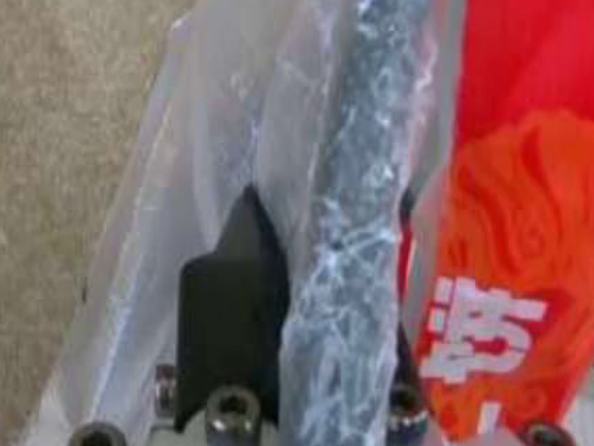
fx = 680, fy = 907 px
[request] I'd like the distance from the camera to the surface at (x=92, y=171).
[reply] Approximately 43.5 centimeters.
[request] the depth at the surface at (x=60, y=104)?
[reply] Maybe 44.1 centimeters.
[request] What is the distance between the camera and the surface at (x=108, y=150)?
[reply] Roughly 44.7 centimeters from the viewpoint.
[request] please estimate depth for the surface at (x=81, y=146)
[reply] Roughly 43.8 centimeters.
